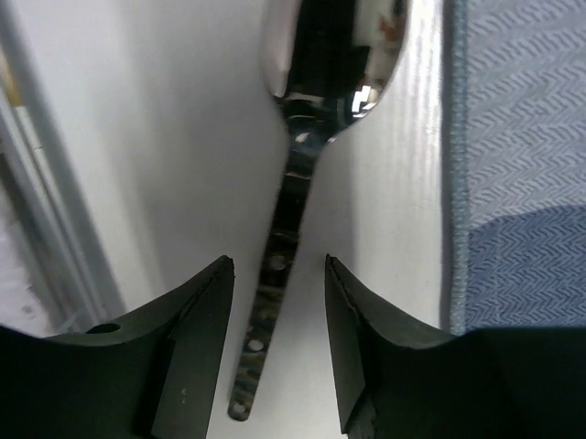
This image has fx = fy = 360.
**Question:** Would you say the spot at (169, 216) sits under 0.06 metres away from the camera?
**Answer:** no

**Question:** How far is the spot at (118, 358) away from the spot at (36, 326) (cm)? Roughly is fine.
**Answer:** 18

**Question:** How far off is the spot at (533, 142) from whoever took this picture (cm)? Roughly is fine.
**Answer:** 12

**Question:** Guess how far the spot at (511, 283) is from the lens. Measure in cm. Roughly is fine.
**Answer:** 14

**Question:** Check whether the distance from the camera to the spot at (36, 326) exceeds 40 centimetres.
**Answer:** no

